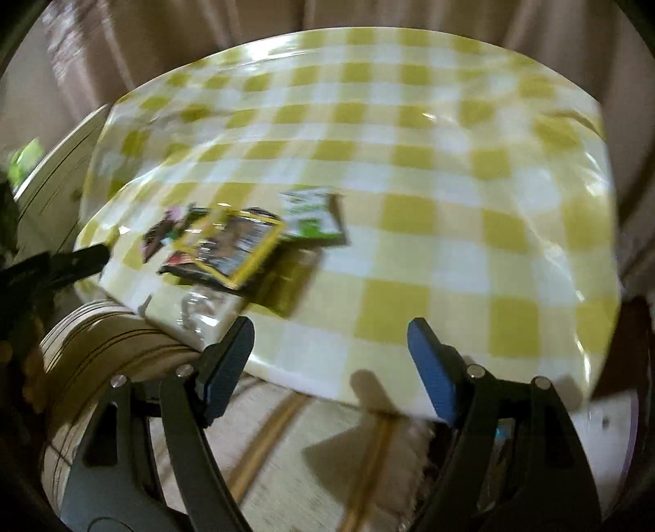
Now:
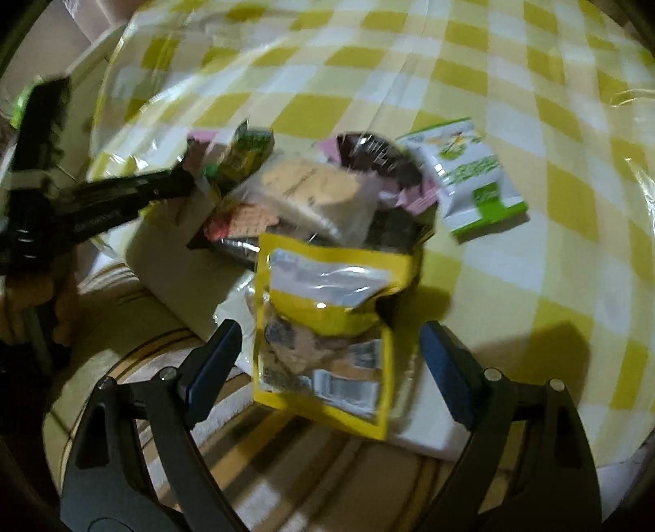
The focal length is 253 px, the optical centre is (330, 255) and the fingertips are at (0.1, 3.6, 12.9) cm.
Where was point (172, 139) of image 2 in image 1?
[146, 214]
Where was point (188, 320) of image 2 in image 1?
[160, 324]
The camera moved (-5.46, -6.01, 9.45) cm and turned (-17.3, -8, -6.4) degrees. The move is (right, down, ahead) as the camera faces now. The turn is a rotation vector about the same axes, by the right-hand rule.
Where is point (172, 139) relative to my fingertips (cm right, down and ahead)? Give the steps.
Same point in image 1: (146, 214)
Lens distortion: too large to triangulate
Depth by eye ≈ 21.6 cm
Right of the camera ≈ -17.4 cm
Down from the camera ≈ -12.7 cm
Offset = (right, down, depth) − fingertips = (-17.4, -12.7, 21.6) − (0.1, 3.6, 12.9) = (-17.5, -16.3, 8.7) cm
Between the fingers? no
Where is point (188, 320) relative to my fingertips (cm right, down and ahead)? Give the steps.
Same point in image 1: (160, 324)
Lens distortion: noticeable, but triangulation still works here
With the camera's turn undone = (160, 324) rotated by (17.3, 8, 6.4) degrees = (209, 228)
Disparity in y = 228 − 320 = -92 px
Pixels from centre = 228 − 255 = -27 px
Depth = (focal length × move down − pixels from centre × move ahead) / disparity = (253 × (-6.01) − (-27) × 9.45) / (-92) = (-1520.53 − (-255.15)) / (-92) = -1265.38 / (-92) = 13.8 cm
Right of the camera ≈ -9.1 cm
Down from the camera ≈ 4.1 cm
Offset = (right, down, depth) − fingertips = (-9.1, 4.1, 13.8) − (0.1, 3.6, 12.9) = (-9.2, 0.5, 0.9) cm
Between the fingers? no
